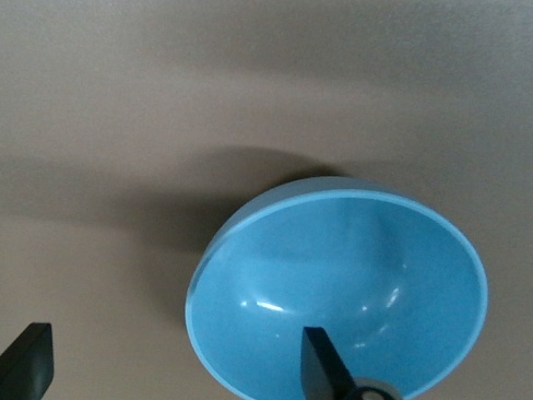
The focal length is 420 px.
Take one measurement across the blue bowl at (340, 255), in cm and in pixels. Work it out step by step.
Actual size ≈ 13.2 cm
Edges: (186, 317), (482, 268)
Size in the image = √((482 − 186)² + (317 − 268)²) = 300 px
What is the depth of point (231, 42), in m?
0.196
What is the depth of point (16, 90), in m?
0.212
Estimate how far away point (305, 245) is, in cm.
23.7
